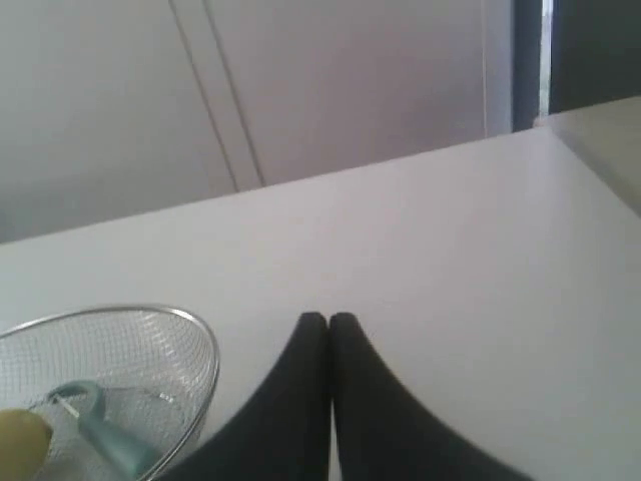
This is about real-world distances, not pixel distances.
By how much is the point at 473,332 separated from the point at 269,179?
765 millimetres

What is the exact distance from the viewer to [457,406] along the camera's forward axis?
0.363 m

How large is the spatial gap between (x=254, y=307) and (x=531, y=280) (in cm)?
26.8

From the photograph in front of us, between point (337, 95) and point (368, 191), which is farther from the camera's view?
point (337, 95)

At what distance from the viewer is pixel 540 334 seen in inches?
15.76

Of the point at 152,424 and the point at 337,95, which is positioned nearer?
the point at 152,424

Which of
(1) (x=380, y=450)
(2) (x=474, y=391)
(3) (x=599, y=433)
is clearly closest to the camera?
(1) (x=380, y=450)

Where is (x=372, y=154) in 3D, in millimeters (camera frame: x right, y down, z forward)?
(116, -143, 1093)

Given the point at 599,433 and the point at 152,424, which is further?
the point at 152,424

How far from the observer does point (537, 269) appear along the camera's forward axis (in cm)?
46.3

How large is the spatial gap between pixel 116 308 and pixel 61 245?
32.7 centimetres

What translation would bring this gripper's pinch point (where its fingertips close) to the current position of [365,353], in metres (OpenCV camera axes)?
(0.007, -0.008, -0.025)

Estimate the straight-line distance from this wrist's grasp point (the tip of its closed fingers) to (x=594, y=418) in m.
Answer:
0.297

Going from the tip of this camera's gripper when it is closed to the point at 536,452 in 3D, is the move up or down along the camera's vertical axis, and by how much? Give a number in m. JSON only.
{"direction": "down", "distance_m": 0.117}

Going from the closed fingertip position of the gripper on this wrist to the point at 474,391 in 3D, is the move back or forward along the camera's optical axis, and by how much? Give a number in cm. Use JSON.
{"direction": "forward", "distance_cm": 25.0}

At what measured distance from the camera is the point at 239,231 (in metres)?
0.638

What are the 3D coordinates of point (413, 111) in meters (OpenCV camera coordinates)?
(0.198, -0.229, 1.049)

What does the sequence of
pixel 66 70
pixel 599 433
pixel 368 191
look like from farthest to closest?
pixel 66 70
pixel 368 191
pixel 599 433

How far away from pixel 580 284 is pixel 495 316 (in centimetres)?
8.2

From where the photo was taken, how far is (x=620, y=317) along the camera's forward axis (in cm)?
39.7

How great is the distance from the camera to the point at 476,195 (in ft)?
1.922

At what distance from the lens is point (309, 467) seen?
62 millimetres

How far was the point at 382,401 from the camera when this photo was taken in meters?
0.079

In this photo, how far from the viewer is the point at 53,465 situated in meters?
0.399

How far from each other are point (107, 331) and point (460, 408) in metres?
0.320

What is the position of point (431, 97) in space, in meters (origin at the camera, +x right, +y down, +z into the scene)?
(0.233, -0.255, 1.036)

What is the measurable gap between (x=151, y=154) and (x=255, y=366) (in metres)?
0.749
